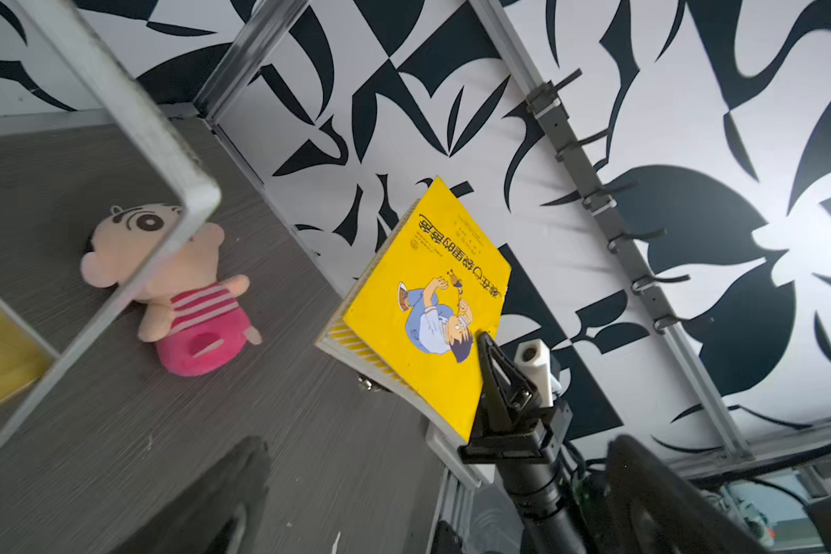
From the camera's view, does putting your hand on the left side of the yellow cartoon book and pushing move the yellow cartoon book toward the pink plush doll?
No
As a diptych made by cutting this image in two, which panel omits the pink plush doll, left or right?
Right
